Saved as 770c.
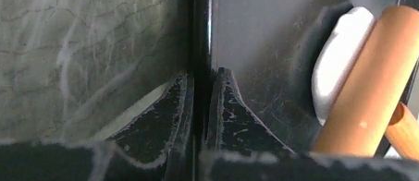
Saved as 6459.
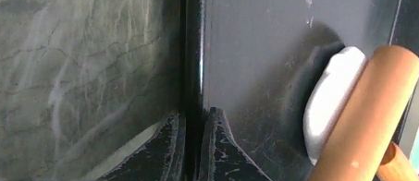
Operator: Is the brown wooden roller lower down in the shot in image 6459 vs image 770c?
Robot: Yes.
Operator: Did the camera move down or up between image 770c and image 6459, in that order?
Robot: Up.
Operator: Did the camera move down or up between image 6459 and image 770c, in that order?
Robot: Down.
